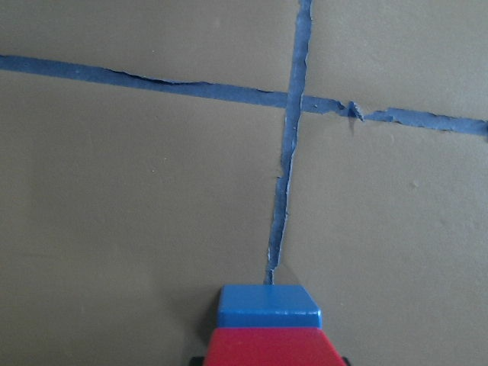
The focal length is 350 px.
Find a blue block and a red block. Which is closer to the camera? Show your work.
Blue block: pixel (248, 305), depth ~ 17.5 cm
Red block: pixel (234, 346), depth ~ 14.2 cm
Comparison: 14.2 < 17.5
Closer to the camera: red block
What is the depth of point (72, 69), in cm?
21.8
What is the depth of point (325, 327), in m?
0.219
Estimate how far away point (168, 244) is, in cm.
21.7
